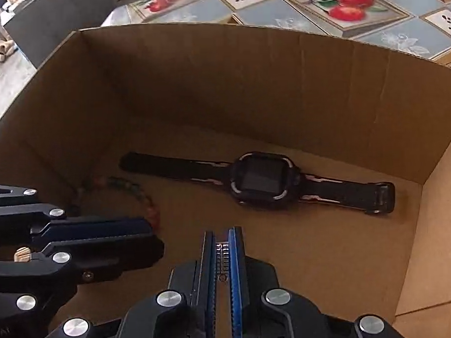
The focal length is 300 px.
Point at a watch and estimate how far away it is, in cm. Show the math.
Position in the image: (265, 179)
Endpoints: (254, 205), (261, 152)
Size in the image = √((261 - 254)² + (205 - 152)²) = 53 px
Actual size ≈ 4.1 cm
Distance = focal length × actual size / size in the image = 300 × 4.1 / 53 = 23.2 cm
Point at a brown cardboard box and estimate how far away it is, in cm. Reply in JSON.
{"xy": [350, 110], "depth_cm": 17.6}
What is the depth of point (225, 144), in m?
0.258
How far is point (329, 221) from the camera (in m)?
0.202
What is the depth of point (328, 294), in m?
0.176
